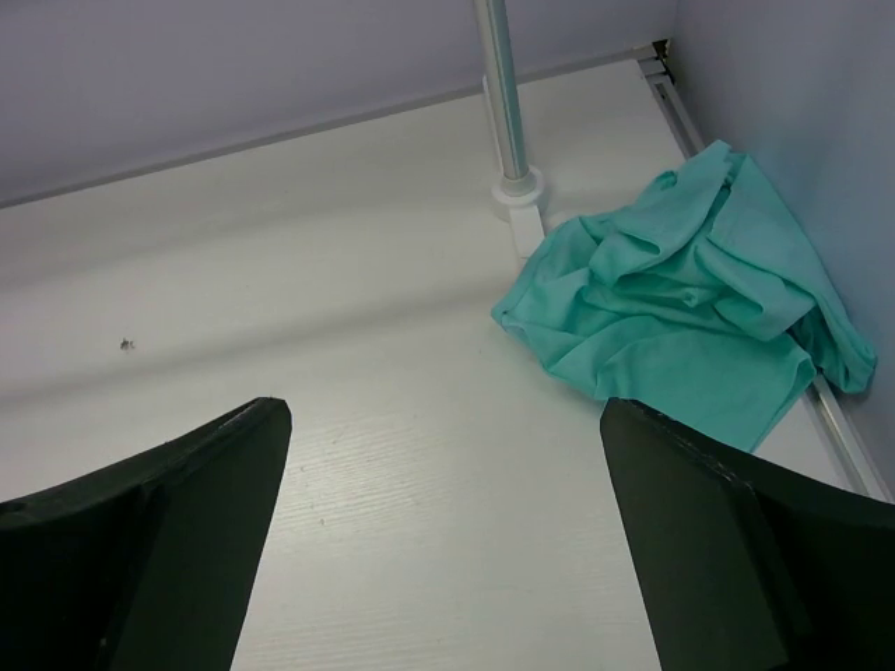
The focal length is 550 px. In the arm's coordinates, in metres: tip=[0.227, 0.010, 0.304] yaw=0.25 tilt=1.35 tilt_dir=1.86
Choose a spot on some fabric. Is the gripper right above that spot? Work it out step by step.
Fabric: at (688, 301)
Spot straight below the gripper: (517, 549)
Error right in the image ~ 0.150 m
Error up in the image ~ 0.178 m
Image right, in the arm's axes = (cos(yaw), sin(yaw)) = (cos(0.25), sin(0.25)) = (0.969, 0.247)
Image up, in the arm's axes = (-sin(yaw), cos(yaw)) = (-0.247, 0.969)
Move = error right * image right + error up * image up = 0.150 * (0.969, 0.247) + 0.178 * (-0.247, 0.969) = (0.101, 0.210) m
Goal = tip + move = (0.227, 0.010) + (0.101, 0.210) = (0.328, 0.220) m
Length of the move = sqrt(0.101**2 + 0.210**2) = 0.233 m
Lined up (within 0.02 m)? 0.233 >= 0.02, so no
